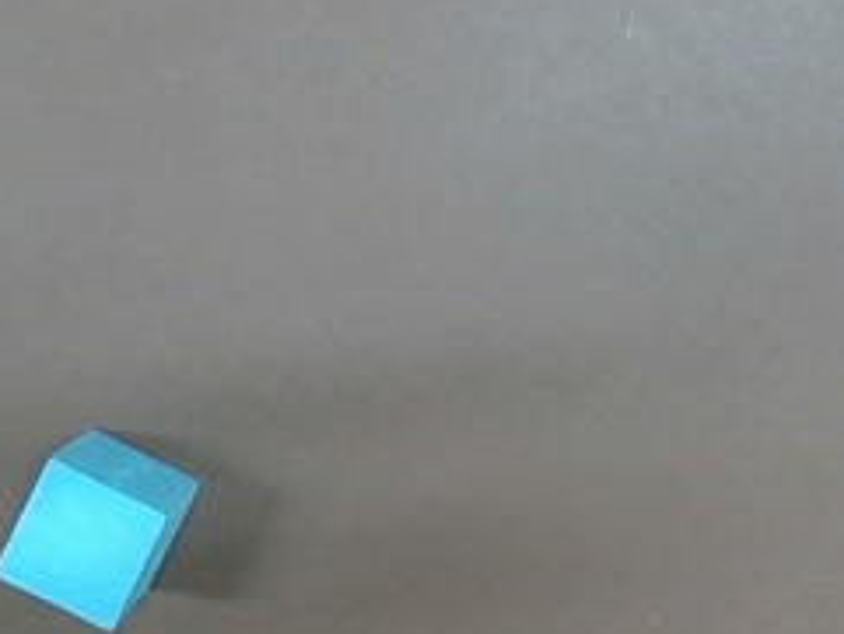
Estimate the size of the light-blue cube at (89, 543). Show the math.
Physical size: about 7.5 cm
Edge pixels: (59, 604), (136, 451)
Apparent size = sqrt((136 - 59)^2 + (604 - 451)^2) = 171 px
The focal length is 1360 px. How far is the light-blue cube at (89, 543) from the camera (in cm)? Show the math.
Depth = focal length * physical size / apparent size = 1360 * 7.5 / 171 = 59.6 cm
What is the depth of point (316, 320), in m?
0.647
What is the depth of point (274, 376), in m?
0.649
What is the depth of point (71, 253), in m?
0.642
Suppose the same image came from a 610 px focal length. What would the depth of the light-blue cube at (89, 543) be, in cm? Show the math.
Depth = focal length * physical size / apparent size = 610 * 7.5 / 171 = 26.8 cm
